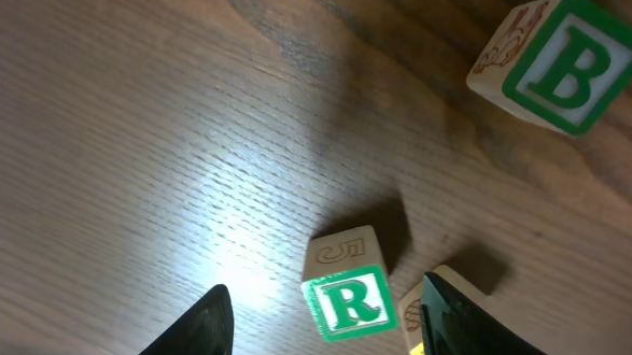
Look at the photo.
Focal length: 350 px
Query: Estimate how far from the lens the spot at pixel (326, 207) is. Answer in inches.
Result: approximately 5.8 in
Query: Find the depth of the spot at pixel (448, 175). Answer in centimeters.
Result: approximately 14.0 cm
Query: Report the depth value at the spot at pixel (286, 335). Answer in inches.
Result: approximately 6.8 in
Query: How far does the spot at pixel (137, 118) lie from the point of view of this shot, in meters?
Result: approximately 0.140 m
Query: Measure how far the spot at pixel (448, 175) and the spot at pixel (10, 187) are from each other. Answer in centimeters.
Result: approximately 19.0 cm
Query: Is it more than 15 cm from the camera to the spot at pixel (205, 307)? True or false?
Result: false
